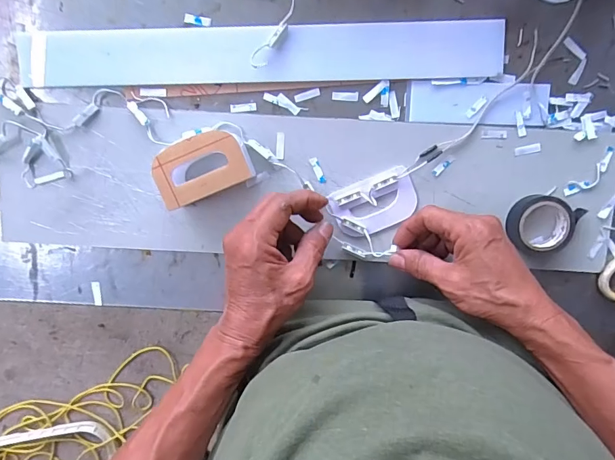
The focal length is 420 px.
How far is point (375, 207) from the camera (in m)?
0.411
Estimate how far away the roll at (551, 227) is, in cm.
41.6
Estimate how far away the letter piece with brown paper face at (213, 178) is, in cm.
39.3
